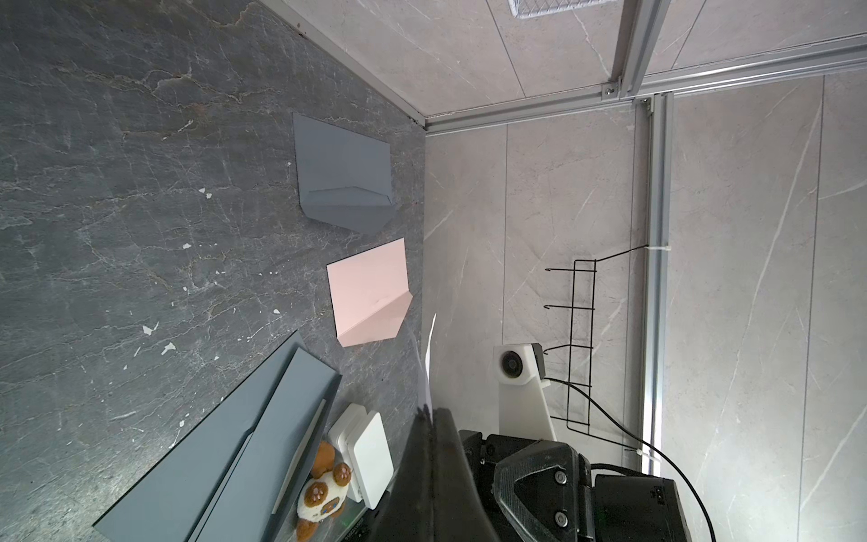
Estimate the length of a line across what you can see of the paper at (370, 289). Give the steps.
True size ~ 15.7 cm
Edges: (365, 251), (378, 340)
Size in pixels = sqrt((378 - 365)**2 + (340 - 251)**2) = 90 px
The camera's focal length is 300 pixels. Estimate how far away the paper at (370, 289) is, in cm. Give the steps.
Distance from the camera = focal length * true size / size in pixels = 300 * 15.7 / 90 = 52.3 cm
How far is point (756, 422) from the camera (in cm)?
52.5
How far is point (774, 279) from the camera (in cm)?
51.1
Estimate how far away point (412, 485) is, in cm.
6.6
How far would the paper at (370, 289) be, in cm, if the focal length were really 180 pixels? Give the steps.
Distance from the camera = focal length * true size / size in pixels = 180 * 15.7 / 90 = 31.4 cm
